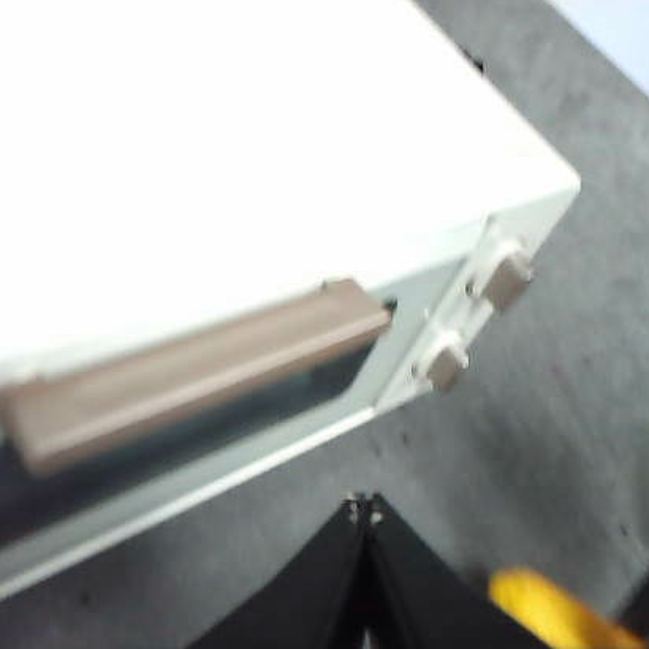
> How long is the satin beige handle at 189,372 in actual size?
A: 0.292 m
B: 0.134 m
B: 0.134 m
> Does the satin beige handle at 189,372 stretch wider than 0.015 m?
A: No
B: Yes
B: Yes
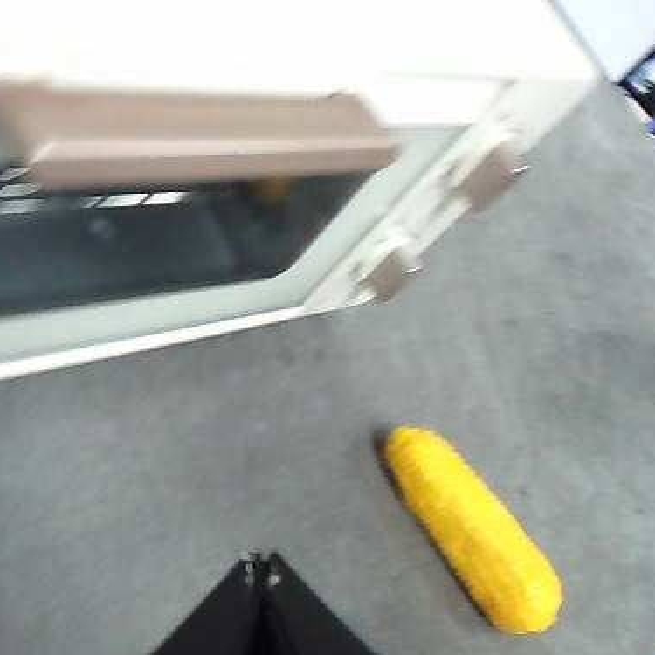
> How long is the corn at 468,530 in actual size?
A: 0.044 m
B: 0.135 m
C: 0.077 m
B: 0.135 m
> Does the corn at 468,530 stretch wider than 0.1 m?
A: Yes
B: No
B: No
